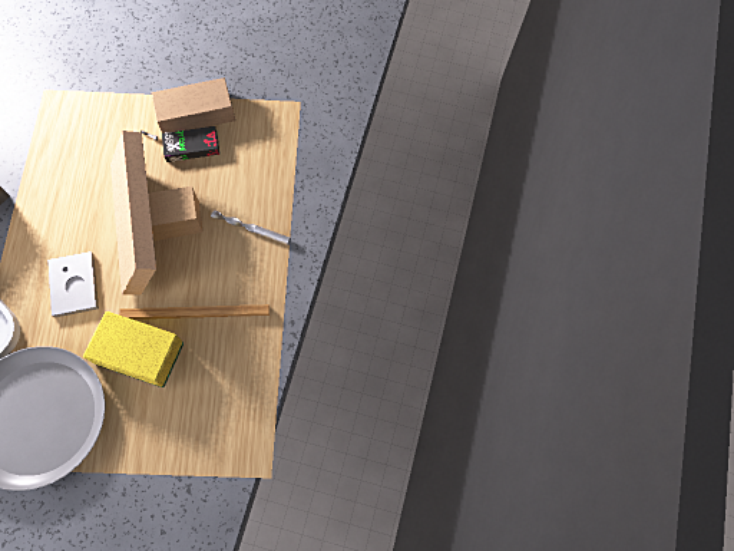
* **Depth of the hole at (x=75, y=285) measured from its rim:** 3 mm
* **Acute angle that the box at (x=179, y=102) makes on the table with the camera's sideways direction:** 16 degrees
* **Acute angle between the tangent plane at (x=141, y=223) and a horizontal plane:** 28 degrees
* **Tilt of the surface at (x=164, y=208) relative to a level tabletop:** 0 degrees
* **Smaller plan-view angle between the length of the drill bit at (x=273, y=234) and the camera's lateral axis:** 21 degrees
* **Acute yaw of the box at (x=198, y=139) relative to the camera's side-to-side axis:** 11 degrees
